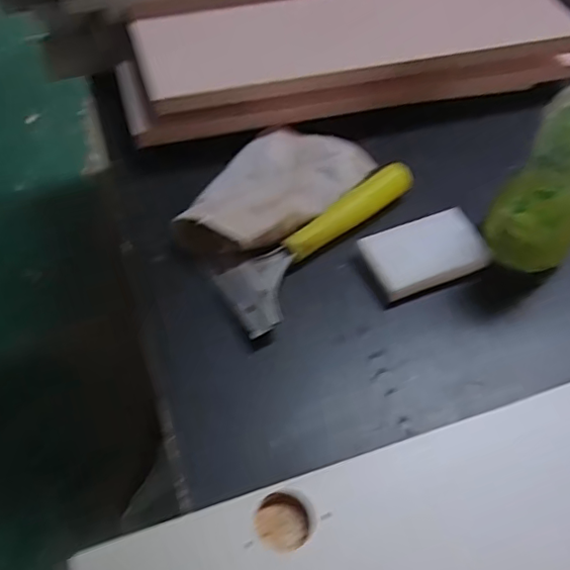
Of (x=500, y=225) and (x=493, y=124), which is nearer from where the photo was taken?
(x=500, y=225)

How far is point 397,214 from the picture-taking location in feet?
1.80

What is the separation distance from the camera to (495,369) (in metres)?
0.46

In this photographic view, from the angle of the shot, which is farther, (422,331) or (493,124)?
(493,124)

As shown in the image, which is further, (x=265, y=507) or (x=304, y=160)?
(x=304, y=160)

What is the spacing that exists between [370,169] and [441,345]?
191 mm

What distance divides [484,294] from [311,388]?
183 millimetres

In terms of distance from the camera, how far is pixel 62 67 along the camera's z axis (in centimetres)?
64.2

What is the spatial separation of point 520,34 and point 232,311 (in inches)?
24.01

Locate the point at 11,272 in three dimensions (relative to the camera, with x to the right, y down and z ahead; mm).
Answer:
(-692, -32, 1461)

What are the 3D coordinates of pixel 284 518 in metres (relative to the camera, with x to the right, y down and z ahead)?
(0.000, 0.143, 0.353)

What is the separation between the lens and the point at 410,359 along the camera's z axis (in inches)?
17.84

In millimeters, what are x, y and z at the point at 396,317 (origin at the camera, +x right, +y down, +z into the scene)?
(92, 27, 476)

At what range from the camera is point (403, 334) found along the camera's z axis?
0.47 m

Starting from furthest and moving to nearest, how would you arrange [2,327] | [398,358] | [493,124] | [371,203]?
[2,327]
[493,124]
[371,203]
[398,358]

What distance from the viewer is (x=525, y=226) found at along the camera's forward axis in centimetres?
46.1

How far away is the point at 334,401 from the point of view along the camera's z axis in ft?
1.41

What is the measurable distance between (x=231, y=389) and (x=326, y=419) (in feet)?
0.24

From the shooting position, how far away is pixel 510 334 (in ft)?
1.59

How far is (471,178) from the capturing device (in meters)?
0.56

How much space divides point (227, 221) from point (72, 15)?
0.32 meters

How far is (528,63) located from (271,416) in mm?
468

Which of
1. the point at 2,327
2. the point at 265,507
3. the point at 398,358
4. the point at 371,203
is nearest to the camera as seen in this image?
the point at 265,507
